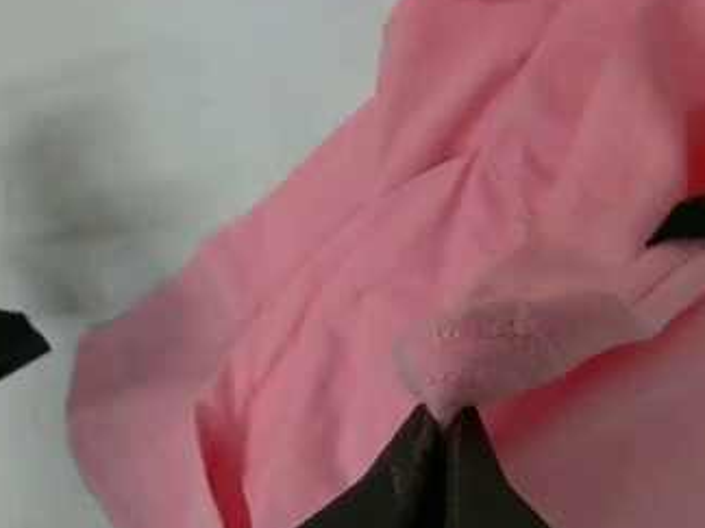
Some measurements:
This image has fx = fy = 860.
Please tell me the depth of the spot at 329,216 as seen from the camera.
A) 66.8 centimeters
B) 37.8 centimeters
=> B
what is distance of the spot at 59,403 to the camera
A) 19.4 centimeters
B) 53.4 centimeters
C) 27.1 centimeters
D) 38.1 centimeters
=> B
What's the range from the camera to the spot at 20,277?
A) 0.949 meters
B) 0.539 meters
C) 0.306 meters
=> B
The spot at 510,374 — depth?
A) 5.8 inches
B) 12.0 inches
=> A
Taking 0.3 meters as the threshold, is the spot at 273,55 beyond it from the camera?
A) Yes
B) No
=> A
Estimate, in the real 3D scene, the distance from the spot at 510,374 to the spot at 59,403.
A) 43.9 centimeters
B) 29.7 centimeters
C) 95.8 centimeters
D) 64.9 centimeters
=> A
